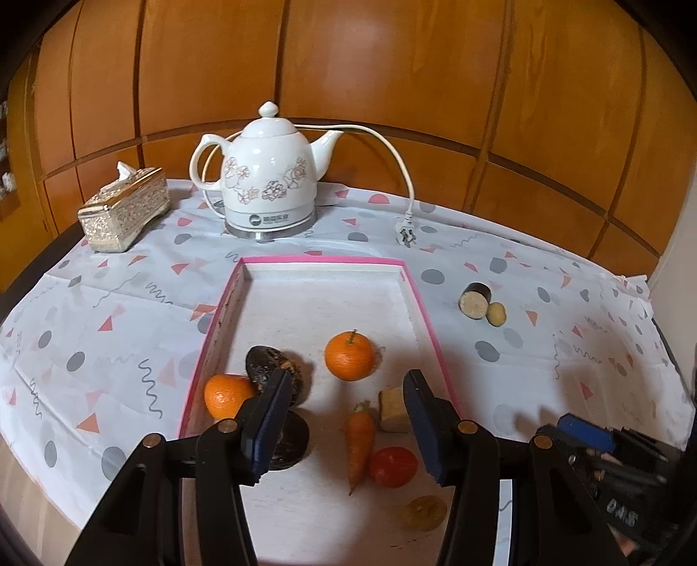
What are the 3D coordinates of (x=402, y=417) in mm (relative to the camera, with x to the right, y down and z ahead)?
(37, 76, 164)

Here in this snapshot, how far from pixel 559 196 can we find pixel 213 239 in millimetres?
668

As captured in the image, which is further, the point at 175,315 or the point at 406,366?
the point at 175,315

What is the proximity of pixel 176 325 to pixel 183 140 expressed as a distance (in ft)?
1.527

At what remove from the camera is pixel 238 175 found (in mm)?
309

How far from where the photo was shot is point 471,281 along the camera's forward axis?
34.1 centimetres

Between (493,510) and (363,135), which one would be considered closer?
(493,510)

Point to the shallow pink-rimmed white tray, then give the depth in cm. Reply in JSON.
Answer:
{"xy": [385, 308], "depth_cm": 28.0}

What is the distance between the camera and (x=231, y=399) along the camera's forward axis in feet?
0.503

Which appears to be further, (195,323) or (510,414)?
(195,323)

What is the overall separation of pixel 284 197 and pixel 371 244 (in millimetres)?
136

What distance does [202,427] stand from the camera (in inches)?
6.33

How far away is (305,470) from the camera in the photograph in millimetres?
154

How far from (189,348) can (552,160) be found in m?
0.658

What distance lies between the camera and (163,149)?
1.446 ft

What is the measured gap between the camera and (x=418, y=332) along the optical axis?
0.809ft

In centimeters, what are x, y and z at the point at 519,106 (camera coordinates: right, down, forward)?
(31.1, -35.4, 30.7)

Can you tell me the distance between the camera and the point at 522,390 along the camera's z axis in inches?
8.56
